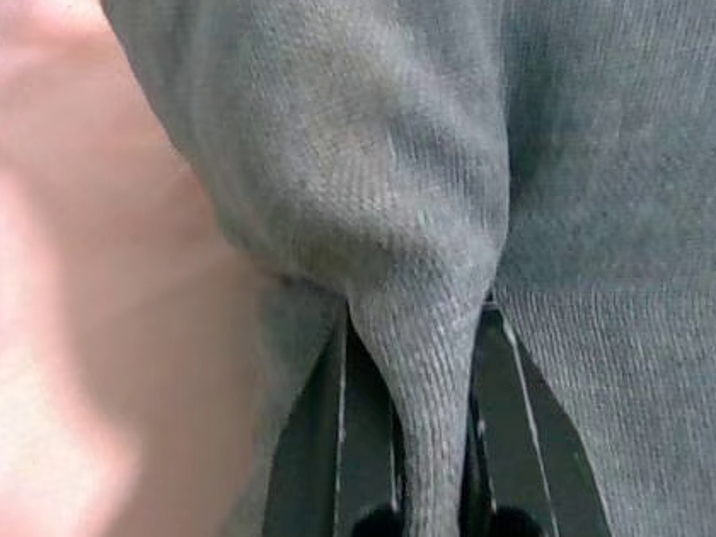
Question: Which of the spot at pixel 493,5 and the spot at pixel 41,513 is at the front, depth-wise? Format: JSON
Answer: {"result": "spot at pixel 493,5"}

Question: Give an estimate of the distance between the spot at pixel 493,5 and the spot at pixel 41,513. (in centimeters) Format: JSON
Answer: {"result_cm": 12.7}

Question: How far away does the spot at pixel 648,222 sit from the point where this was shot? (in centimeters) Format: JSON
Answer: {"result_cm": 9.3}

